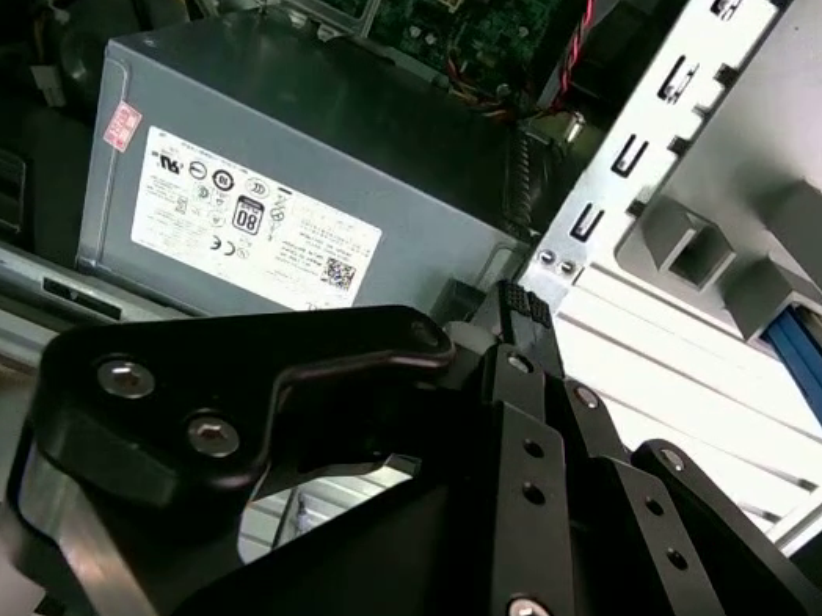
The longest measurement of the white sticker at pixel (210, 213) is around 3.0 inches.
